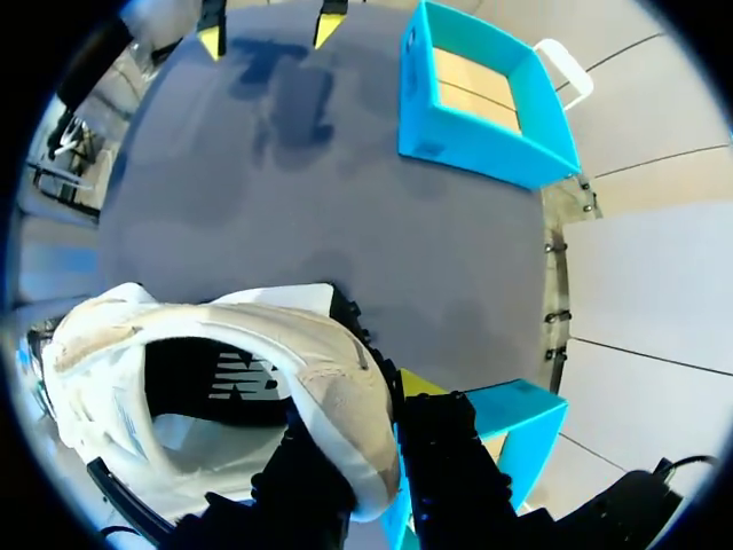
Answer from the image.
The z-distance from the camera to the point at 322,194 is 33.1 cm.
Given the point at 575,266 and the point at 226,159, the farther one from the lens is the point at 575,266.
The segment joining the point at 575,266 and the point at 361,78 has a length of 165.1 cm.
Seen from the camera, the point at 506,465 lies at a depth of 39.3 cm.
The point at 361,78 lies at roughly 33.5 cm from the camera.
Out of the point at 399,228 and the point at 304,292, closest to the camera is the point at 304,292.
